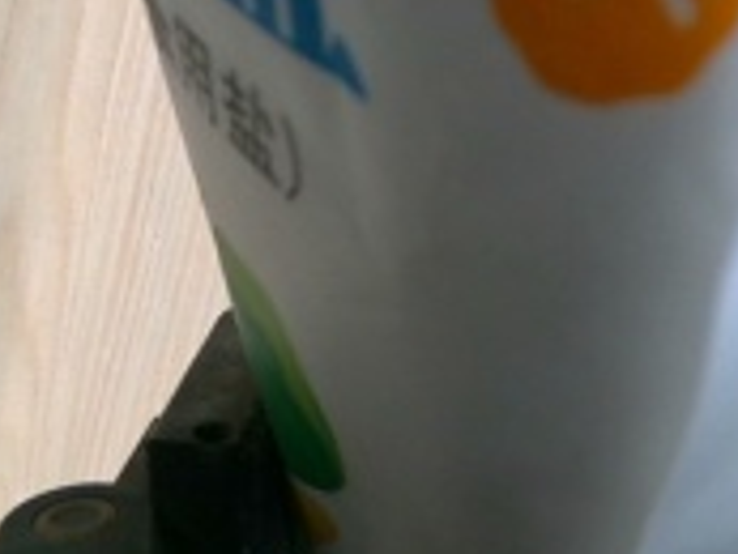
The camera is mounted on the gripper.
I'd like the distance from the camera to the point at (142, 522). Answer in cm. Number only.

7.1

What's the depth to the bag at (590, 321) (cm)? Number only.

5.2

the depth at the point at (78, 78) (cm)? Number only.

23.2

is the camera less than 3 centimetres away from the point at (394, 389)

no

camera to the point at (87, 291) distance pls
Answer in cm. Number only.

26.1

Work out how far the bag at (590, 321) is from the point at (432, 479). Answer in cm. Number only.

2.0

